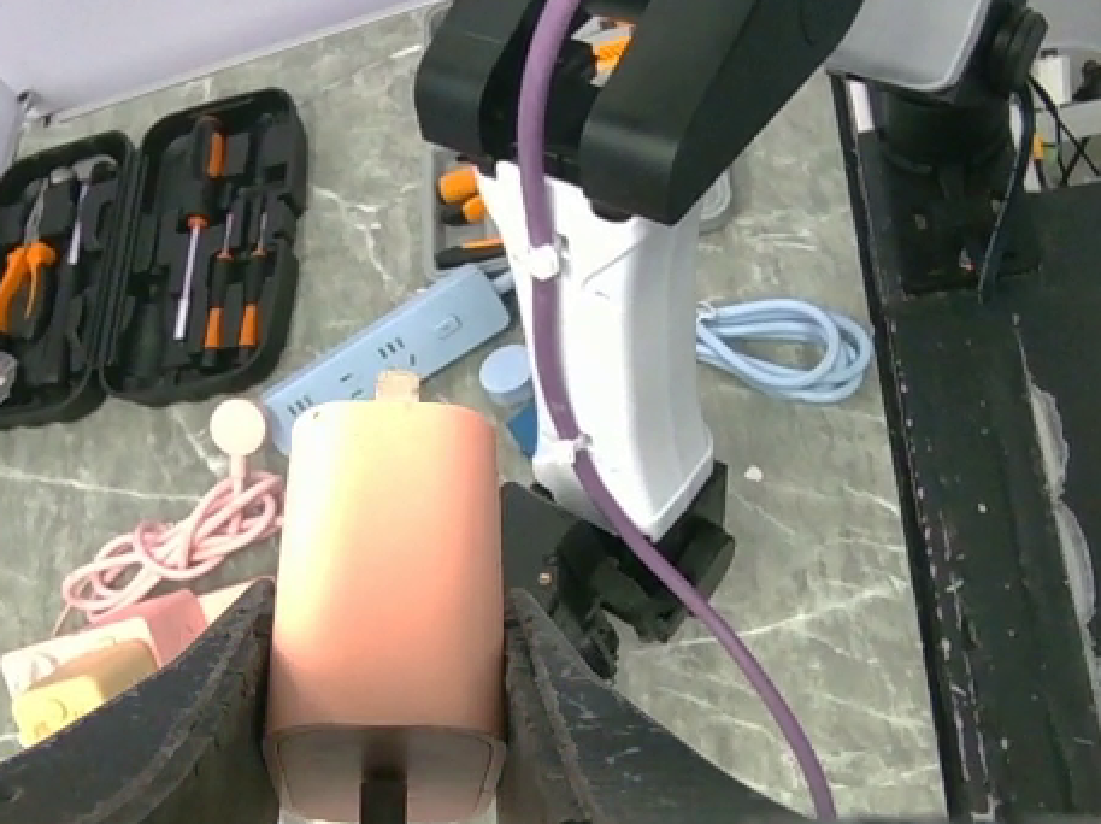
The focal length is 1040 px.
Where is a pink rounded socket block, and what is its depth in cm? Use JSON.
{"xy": [384, 671], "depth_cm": 11.1}
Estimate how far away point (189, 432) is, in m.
0.752
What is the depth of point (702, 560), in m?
0.443
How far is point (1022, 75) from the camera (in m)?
0.495
